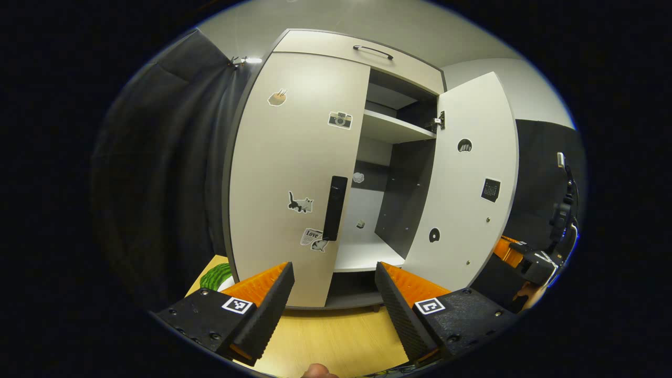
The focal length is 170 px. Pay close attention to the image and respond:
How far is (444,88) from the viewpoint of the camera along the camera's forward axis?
13.93 inches

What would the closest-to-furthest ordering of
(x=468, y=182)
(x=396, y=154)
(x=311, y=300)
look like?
(x=468, y=182), (x=311, y=300), (x=396, y=154)

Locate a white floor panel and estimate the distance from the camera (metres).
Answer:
(362, 252), 0.536 metres

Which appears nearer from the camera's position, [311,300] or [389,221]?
[311,300]

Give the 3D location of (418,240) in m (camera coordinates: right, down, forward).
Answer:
(0.244, 0.163, 0.436)

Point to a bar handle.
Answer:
(373, 51)

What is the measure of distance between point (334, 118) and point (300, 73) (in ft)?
0.48

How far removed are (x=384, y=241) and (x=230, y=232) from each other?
1.843ft

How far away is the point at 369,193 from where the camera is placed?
695 mm

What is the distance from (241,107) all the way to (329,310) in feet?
2.62

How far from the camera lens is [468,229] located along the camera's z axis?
0.28 metres

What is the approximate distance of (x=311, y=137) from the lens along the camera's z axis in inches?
12.08

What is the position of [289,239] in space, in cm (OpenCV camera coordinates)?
(-10.1, 12.0, 34.5)

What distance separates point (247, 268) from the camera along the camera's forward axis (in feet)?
1.12

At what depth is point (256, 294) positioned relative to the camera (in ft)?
0.28

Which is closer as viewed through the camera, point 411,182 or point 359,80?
point 359,80

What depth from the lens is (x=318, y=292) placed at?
0.40 m

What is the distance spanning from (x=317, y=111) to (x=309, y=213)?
0.24 metres

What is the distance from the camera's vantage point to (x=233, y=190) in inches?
11.65

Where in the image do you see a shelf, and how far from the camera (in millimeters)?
[391, 128], 435 millimeters
